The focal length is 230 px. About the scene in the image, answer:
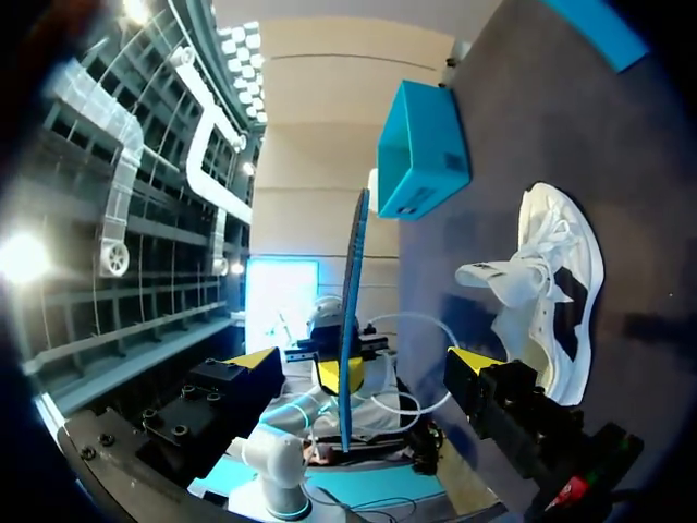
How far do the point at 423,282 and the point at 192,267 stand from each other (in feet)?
19.995

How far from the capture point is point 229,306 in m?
5.578

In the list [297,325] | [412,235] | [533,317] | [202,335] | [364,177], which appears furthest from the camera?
[202,335]

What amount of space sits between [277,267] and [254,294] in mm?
312

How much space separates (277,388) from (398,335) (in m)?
0.945

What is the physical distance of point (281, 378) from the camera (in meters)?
0.111

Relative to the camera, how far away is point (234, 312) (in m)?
5.593

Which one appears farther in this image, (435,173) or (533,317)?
(435,173)

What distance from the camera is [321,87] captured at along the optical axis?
165.0 centimetres

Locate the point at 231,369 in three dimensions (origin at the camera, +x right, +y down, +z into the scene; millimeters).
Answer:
(-53, 41, 74)

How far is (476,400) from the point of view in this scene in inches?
2.79

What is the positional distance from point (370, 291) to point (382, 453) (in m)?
1.986

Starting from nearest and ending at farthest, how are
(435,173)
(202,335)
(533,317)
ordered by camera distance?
(533,317) < (435,173) < (202,335)

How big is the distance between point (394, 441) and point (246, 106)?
7090 mm

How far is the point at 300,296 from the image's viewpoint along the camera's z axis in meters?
1.877

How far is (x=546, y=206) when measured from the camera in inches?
7.68

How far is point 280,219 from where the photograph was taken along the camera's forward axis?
1.996 meters

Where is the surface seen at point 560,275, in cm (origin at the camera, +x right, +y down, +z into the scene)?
(21.4, 0.8, 18.3)

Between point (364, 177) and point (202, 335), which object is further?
point (202, 335)

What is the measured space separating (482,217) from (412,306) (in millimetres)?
490

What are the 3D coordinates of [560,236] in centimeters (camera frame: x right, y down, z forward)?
(20.1, -3.2, 17.0)

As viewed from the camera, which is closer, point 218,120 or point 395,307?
point 395,307

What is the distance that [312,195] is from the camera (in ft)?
6.682
